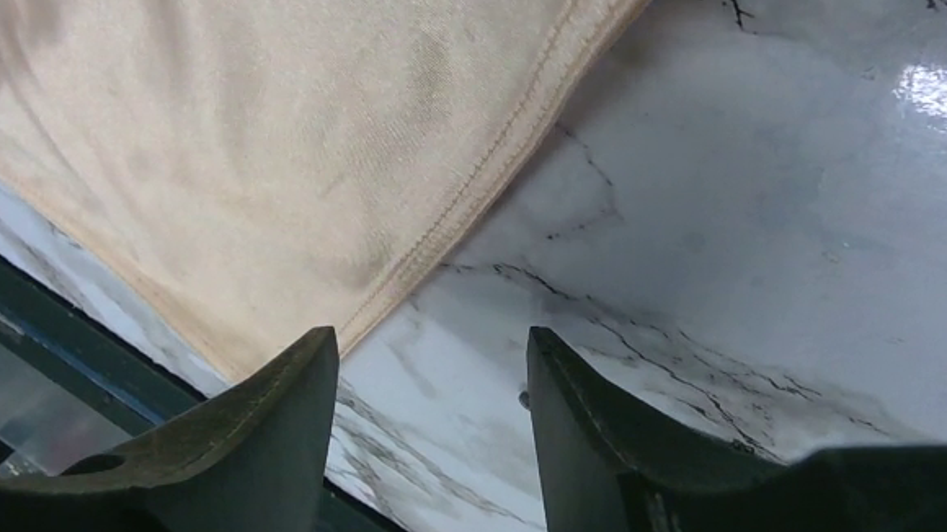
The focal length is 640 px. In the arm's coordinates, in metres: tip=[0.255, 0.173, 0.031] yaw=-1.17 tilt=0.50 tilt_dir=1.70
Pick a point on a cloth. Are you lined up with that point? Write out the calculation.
Cloth: at (262, 79)
Where the gripper would land: (465, 293)
Error right in the image ≈ -0.049 m
Error up in the image ≈ 0.048 m
Image right, in the arm's axes = (cos(yaw), sin(yaw)) = (cos(-1.17), sin(-1.17)) = (0.390, -0.921)
Image up, in the arm's axes = (-sin(yaw), cos(yaw)) = (0.921, 0.390)
Move = error right × image right + error up × image up = -0.049 × (0.390, -0.921) + 0.048 × (0.921, 0.390) = (0.025, 0.064) m
New position = tip + move = (0.255, 0.173) + (0.025, 0.064) = (0.280, 0.237) m
Length of the move = √(0.025² + 0.064²) = 0.069 m
Lined up (within 0.02 m)? 0.069 ≥ 0.02, so no
